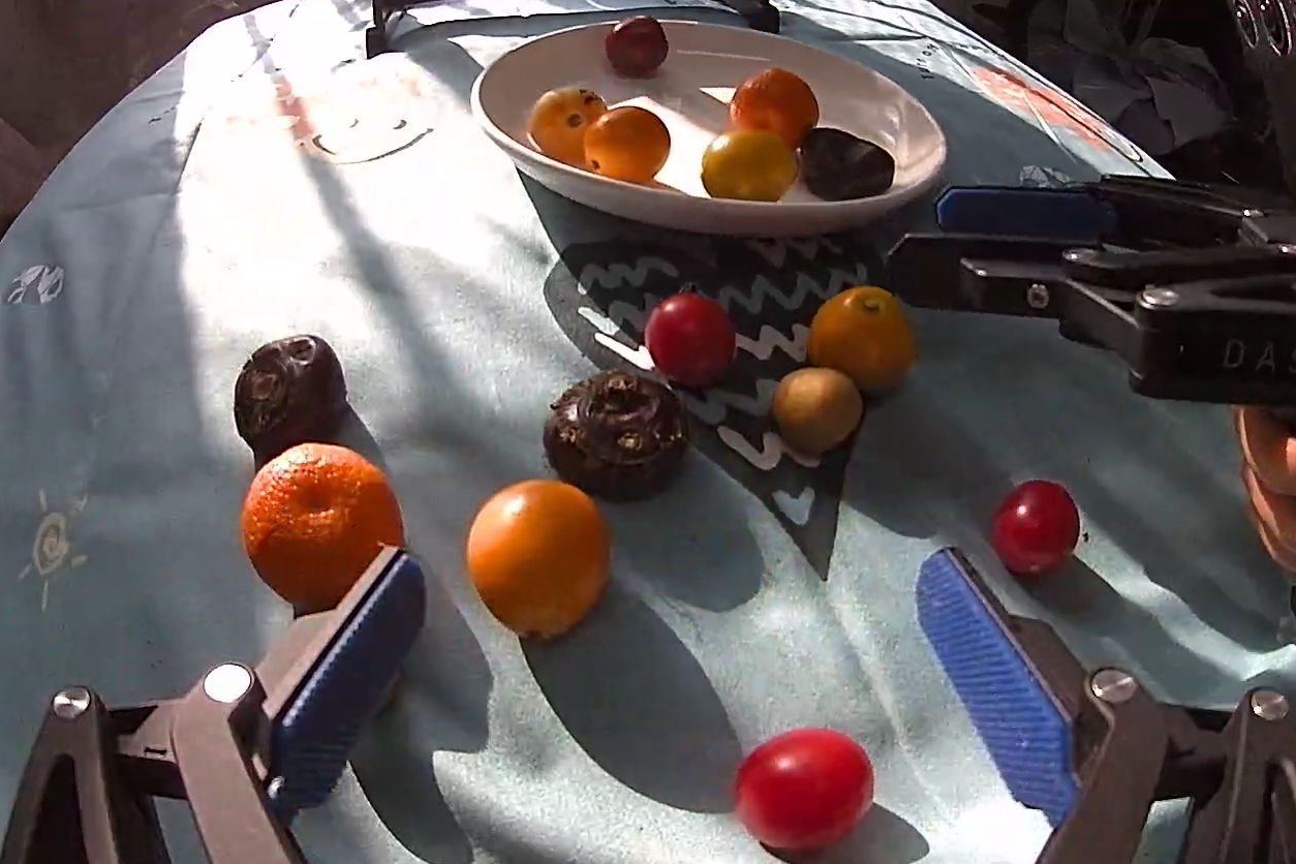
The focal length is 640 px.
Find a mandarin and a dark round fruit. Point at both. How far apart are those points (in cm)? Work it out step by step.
Mandarin: at (321, 522), depth ≈ 13.6 cm
Dark round fruit: at (615, 432), depth ≈ 17.7 cm
Offset in the image plane ≈ 7.2 cm
Depth offset = 17.7 − 13.6 = 4.1 cm
Distance = √(offset in the image plane² + depth offset²) = √(7.2² + 4.1²) = 8.3 cm
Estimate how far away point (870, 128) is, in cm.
35.6
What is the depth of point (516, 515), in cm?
14.4
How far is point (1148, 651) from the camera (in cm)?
15.0
